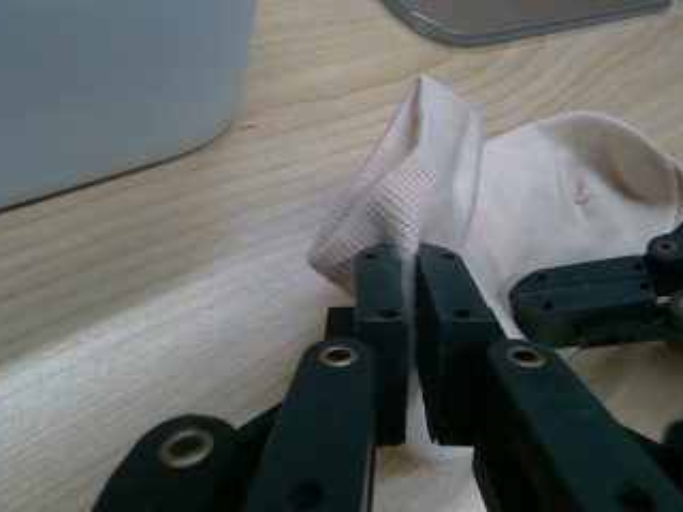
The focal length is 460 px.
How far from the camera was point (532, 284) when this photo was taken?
0.147m

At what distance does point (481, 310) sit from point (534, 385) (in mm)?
19

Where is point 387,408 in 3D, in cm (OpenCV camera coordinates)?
(0.8, 2.6, 7.8)

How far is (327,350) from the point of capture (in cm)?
7.2

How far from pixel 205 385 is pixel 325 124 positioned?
0.113 metres

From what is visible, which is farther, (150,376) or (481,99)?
(481,99)

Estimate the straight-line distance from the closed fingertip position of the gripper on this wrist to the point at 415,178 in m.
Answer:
0.027

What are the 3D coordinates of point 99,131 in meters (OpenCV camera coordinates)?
(-0.066, -0.034, 0.128)

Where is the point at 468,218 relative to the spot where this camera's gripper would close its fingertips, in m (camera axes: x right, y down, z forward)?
(0.023, -0.018, 0.021)

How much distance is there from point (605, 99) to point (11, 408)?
1.014ft

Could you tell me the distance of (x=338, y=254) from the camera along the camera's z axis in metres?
0.115

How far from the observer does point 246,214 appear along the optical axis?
0.156 m

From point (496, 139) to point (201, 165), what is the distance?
0.121 meters

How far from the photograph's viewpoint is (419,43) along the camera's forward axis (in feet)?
0.794

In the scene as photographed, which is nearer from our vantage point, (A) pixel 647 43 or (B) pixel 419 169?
(B) pixel 419 169

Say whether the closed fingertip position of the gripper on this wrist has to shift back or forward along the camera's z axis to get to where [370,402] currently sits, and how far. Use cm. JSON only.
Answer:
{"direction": "back", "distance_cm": 5.2}

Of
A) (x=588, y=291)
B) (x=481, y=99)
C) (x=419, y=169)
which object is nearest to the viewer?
(x=419, y=169)

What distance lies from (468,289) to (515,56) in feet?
0.750

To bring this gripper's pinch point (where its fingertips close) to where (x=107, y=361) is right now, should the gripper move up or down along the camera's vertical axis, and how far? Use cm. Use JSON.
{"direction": "down", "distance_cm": 1.9}

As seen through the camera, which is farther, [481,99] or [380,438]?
[481,99]

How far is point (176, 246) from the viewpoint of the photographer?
0.468 ft

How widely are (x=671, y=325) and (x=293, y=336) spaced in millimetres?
107

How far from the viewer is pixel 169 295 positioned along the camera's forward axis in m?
0.134

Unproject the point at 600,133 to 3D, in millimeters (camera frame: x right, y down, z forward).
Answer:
(111, -52, 192)

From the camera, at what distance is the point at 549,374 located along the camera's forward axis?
0.064 m

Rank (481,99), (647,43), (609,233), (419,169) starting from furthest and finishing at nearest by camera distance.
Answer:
(647,43) → (481,99) → (609,233) → (419,169)

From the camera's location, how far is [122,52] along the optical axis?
11.1 cm
